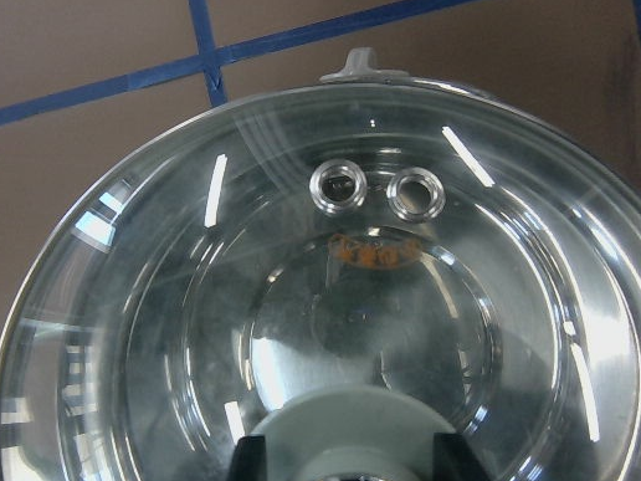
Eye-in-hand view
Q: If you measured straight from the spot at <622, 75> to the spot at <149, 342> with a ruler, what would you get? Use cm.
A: 28.1 centimetres.
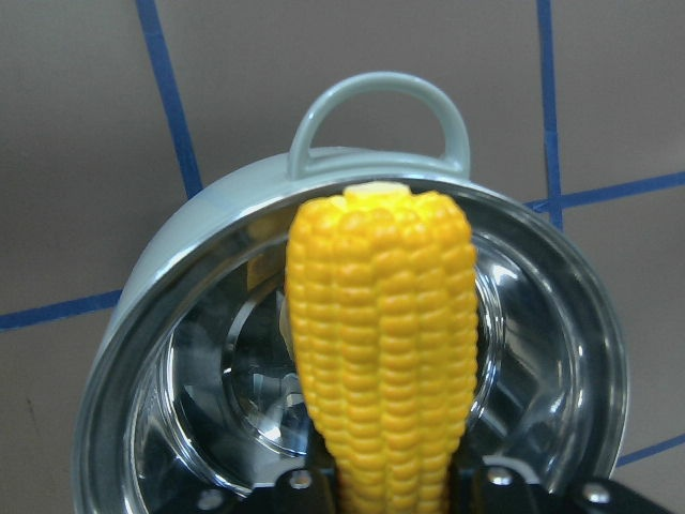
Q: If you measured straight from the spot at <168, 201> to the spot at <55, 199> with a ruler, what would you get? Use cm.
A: 6.0 centimetres.
